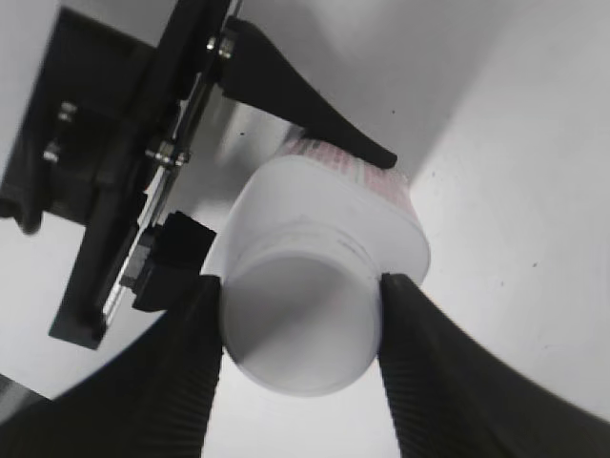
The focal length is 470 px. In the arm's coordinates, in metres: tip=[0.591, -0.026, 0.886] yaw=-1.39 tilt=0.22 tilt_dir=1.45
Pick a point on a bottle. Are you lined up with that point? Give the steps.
Bottle: at (322, 221)
Spot straight below the gripper: (302, 309)
Offset right in the picture ≈ 0.003 m
Offset up in the picture ≈ 0.022 m
Picture right, in the arm's axes = (cos(yaw), sin(yaw)) = (cos(-1.39), sin(-1.39)) = (0.180, -0.984)
Picture up, in the arm's axes = (-sin(yaw), cos(yaw)) = (0.984, 0.180)
Move = offset right × picture right + offset up × picture up = 0.003 × (0.180, -0.984) + 0.022 × (0.984, 0.180) = (0.022, 0.001) m
New position = tip + move = (0.591, -0.026) + (0.022, 0.001) = (0.613, -0.025) m
Distance to move = √(0.022² + 0.001²) = 0.022 m
Lined up (within 0.02 m)? 0.022 ≥ 0.02, so no
